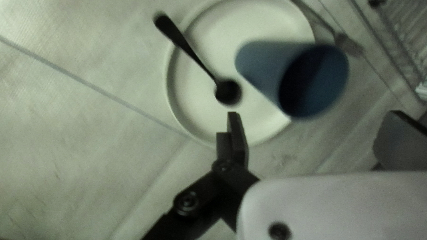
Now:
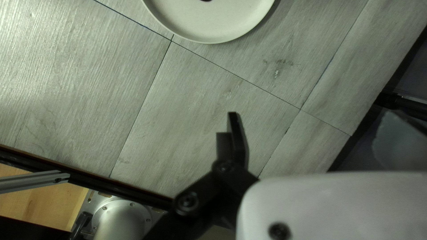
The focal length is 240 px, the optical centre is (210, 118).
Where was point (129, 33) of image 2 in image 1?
[147, 130]
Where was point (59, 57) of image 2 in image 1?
[63, 151]
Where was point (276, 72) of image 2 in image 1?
[281, 164]
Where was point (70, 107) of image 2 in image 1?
[67, 199]
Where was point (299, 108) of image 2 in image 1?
hidden
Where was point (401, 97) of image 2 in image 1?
hidden
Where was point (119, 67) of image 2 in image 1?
[130, 161]
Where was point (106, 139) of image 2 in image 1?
[102, 226]
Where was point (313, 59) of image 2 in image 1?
[314, 155]
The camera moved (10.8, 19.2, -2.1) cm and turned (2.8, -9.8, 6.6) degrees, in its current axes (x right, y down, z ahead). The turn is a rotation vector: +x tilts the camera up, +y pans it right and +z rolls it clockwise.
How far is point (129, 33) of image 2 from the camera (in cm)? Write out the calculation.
Same point in image 1: (147, 130)
Lens distortion: small
Without the rotation = (147, 130) rotated by (-2.8, 9.8, -6.6) degrees = (192, 146)
Parallax in y = 146 − 33 = 113 px
Pixels from centre = 146 − 118 = 28 px
Depth = (focal length × move down − pixels from centre × move ahead) ÷ parallax = (240 × 19.2 − 28 × (-2.1)) ÷ 113 = (4608 − (-58.8)) ÷ 113 = 4666.8 ÷ 113 = 41.3 cm
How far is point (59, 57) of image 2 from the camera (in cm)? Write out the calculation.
Same point in image 1: (63, 151)
Lens distortion: small
Without the rotation = (63, 151) rotated by (-2.8, 9.8, -6.6) degrees = (118, 173)
Parallax in y = 173 − 57 = 116 px
Pixels from centre = 173 − 118 = 55 px
Depth = (focal length × move down − pixels from centre × move ahead) ÷ parallax = (240 × 19.2 − 55 × (-2.1)) ÷ 116 = (4608 − (-115.5)) ÷ 116 = 4723.5 ÷ 116 = 40.7 cm
